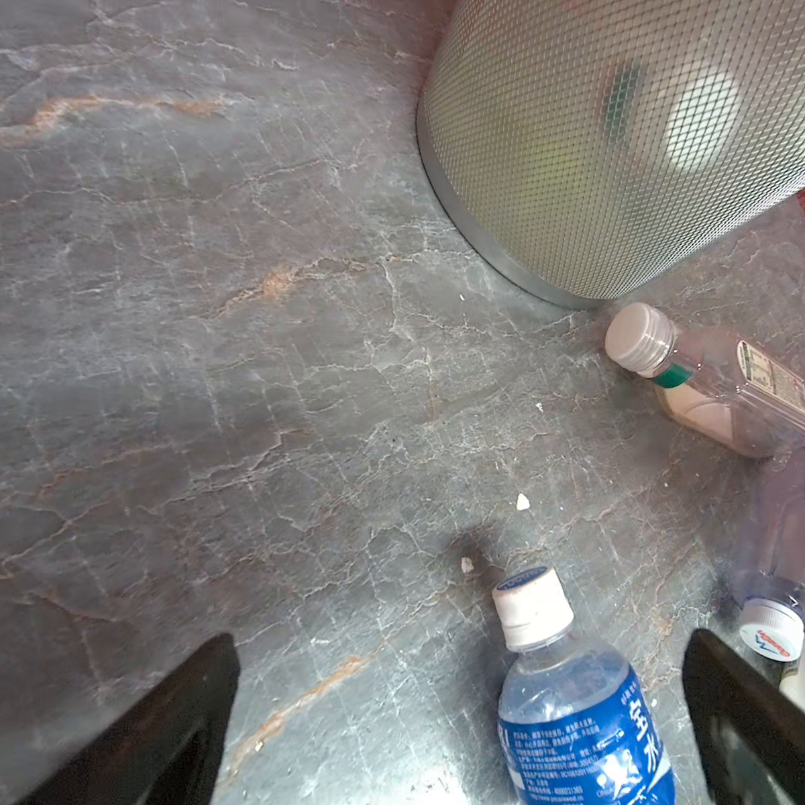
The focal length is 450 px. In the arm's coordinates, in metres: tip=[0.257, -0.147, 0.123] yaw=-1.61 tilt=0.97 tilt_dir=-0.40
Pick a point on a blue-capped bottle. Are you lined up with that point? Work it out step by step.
Blue-capped bottle: pixel (579, 733)
Spot straight below the gripper: (325, 638)
Error right in the image ≈ 0.082 m
Error up in the image ≈ -0.030 m
Image right, in the arm's axes = (cos(yaw), sin(yaw)) = (cos(-1.61), sin(-1.61)) = (-0.039, -0.999)
Image up, in the arm's axes = (-sin(yaw), cos(yaw)) = (0.999, -0.039)
Move = error right · image right + error up · image up = 0.082 · (-0.039, -0.999) + (-0.030) · (0.999, -0.039) = (-0.033, -0.081) m
Goal = tip + move = (0.257, -0.147) + (-0.033, -0.081) = (0.224, -0.228) m
Distance to move = √((-0.033)² + (-0.081)²) = 0.087 m
Lined up (within 0.02 m)? 0.087 ≥ 0.02, so no
